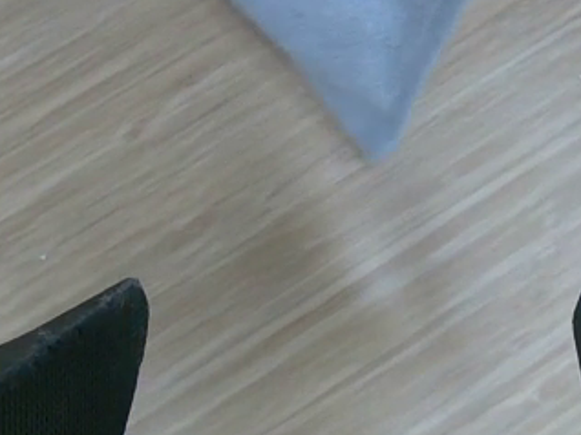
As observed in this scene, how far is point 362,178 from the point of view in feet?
0.858

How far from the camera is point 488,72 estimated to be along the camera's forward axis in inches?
10.29

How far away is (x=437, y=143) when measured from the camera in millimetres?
261

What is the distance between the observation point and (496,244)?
10.26 inches

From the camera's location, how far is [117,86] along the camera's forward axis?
0.263 metres

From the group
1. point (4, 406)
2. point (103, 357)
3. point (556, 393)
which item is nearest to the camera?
point (4, 406)

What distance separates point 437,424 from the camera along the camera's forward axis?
26.0cm

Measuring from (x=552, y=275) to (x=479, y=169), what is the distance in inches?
1.92

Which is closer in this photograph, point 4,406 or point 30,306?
point 4,406

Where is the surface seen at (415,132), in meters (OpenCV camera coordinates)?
(0.046, -0.031, 0.261)

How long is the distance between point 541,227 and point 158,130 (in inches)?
5.70

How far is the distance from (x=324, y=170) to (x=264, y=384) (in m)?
0.080

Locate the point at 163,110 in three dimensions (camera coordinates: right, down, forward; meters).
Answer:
(-0.044, -0.038, 0.262)

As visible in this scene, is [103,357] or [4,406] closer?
[4,406]

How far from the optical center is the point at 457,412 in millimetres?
260

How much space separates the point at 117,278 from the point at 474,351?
5.16 inches

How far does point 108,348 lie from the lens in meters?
0.133

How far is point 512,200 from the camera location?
0.261 m

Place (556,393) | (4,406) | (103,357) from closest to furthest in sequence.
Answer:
(4,406), (103,357), (556,393)

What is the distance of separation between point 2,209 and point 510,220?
181 millimetres

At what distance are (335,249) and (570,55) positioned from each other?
11.6 cm

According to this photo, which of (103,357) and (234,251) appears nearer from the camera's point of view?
(103,357)

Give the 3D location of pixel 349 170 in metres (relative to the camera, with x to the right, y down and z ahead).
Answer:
(0.022, -0.017, 0.261)
